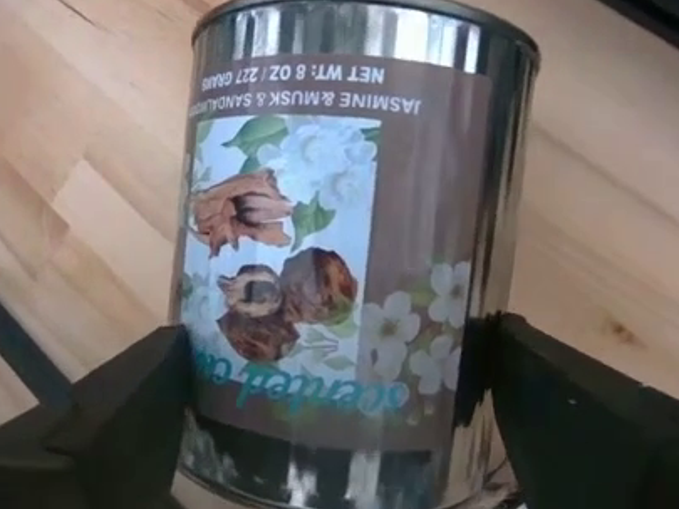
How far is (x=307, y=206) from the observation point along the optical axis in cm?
8.4

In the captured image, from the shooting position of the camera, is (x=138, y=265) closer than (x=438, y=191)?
No

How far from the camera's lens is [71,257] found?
155 millimetres

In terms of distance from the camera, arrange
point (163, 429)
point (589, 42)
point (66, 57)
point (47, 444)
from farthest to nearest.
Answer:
point (66, 57), point (589, 42), point (163, 429), point (47, 444)

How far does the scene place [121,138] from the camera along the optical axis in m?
0.148

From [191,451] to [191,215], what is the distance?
4.2 cm

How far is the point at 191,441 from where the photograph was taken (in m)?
0.093

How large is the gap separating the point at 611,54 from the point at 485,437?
0.087 meters

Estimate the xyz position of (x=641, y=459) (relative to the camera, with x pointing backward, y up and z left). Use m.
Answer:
(-0.066, -0.024, -0.035)

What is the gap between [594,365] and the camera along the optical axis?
87 mm

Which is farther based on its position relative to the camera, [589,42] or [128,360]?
[589,42]

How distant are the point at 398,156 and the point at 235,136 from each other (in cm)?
2.7

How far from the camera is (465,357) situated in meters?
0.093

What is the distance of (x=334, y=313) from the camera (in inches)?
3.33

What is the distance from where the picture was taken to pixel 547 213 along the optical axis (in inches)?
5.09

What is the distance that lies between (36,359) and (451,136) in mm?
143

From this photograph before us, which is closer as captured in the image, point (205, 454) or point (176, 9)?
point (205, 454)

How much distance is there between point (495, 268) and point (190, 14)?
0.342ft

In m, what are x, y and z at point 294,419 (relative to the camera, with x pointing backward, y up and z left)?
(-0.085, -0.026, 0.007)

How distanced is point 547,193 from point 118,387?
101 mm

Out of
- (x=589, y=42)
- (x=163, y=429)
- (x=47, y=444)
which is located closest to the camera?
(x=47, y=444)

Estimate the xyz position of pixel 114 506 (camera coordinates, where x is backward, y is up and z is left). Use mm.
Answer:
(-66, -32, 28)

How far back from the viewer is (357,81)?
83 millimetres
